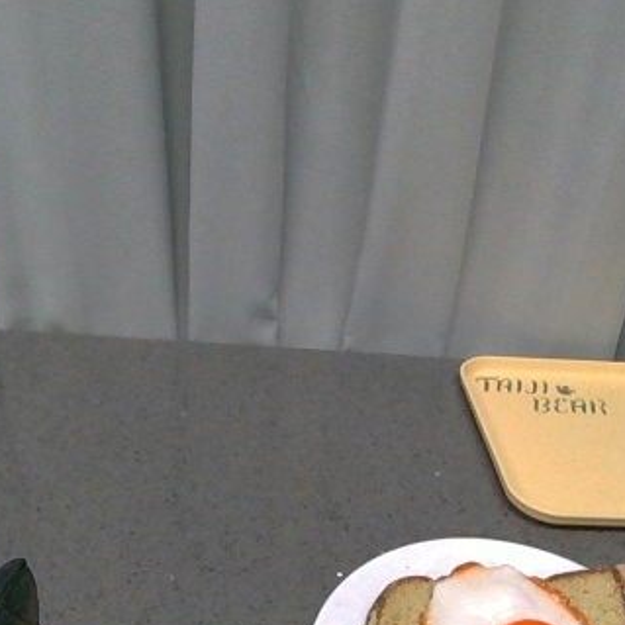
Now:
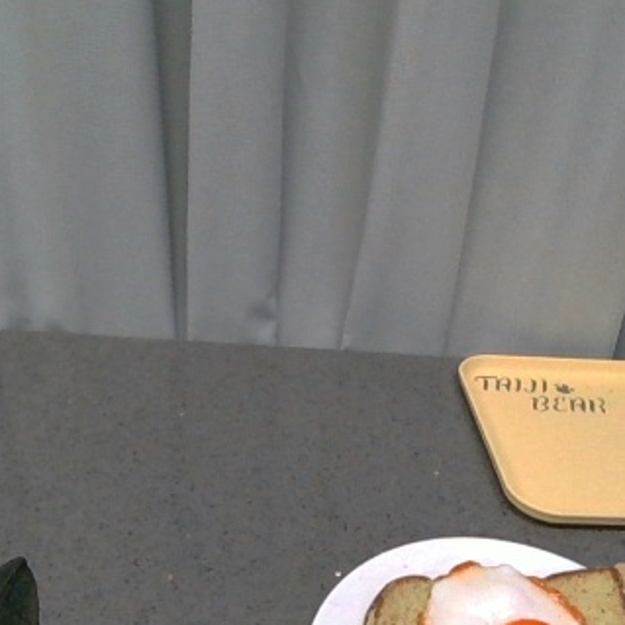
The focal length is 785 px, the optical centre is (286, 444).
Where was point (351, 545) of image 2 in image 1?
[353, 546]
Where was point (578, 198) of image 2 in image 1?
[580, 200]
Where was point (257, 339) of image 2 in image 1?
[259, 340]
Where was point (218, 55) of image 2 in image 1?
[220, 57]
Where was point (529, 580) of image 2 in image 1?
[531, 581]
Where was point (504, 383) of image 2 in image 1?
[505, 384]
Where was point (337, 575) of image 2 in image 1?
[339, 575]
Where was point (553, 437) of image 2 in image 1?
[554, 439]
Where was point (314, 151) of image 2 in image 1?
[316, 153]
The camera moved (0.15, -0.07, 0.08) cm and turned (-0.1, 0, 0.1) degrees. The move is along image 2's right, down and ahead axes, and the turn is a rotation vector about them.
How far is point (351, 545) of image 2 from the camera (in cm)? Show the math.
Match in image 1: (353, 546)
Lens distortion: small
With the camera's turn undone = (353, 546) rotated by (0.1, 0, -0.1) degrees = (353, 544)
Disparity in x = 353 − 351 = 2 px, too small to triangulate
Estimated depth ≈ 50.3 cm
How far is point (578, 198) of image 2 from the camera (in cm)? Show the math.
Match in image 1: (580, 200)
Lens distortion: small
With the camera's turn undone = (580, 200) rotated by (0.1, 0, -0.1) degrees = (580, 198)
Disparity in x = 580 − 578 = 2 px, too small to triangulate
Estimated depth ≈ 64.8 cm
